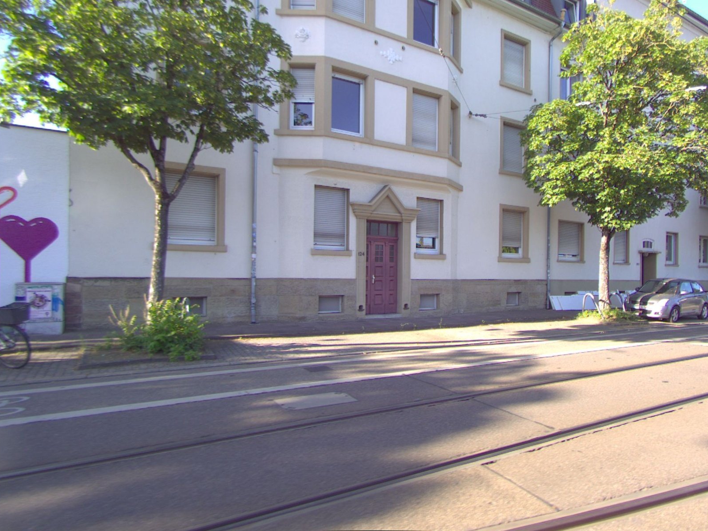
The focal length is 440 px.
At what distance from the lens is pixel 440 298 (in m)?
14.2

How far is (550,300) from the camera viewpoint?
16790 mm

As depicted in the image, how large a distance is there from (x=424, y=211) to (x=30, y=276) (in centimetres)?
1043

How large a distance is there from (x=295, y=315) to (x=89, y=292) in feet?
15.7

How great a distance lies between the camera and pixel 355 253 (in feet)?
41.9

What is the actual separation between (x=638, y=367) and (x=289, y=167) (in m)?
9.24

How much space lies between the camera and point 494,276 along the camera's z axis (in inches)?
623

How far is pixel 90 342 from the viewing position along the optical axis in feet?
27.9

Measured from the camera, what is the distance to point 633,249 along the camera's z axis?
20082 mm

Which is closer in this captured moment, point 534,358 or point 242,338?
point 534,358

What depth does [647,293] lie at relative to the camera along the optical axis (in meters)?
15.3

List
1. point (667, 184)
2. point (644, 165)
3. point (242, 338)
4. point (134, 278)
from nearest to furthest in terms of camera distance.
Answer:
point (242, 338)
point (134, 278)
point (644, 165)
point (667, 184)

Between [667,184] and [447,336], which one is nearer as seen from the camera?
[447,336]

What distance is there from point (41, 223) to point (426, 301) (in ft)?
33.7

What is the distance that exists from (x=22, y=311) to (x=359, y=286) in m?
7.91

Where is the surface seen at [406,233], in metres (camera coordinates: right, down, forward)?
(1.65, -0.96, 13.55)

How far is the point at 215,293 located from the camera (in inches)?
444

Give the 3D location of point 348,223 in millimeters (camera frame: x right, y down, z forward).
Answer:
(-165, -1172, 12708)

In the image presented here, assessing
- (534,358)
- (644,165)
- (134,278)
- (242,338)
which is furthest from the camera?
(644,165)

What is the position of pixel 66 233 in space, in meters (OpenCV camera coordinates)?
(-6.25, -0.66, 9.89)

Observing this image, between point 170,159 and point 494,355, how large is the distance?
8607mm

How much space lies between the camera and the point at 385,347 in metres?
9.18

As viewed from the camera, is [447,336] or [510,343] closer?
[510,343]
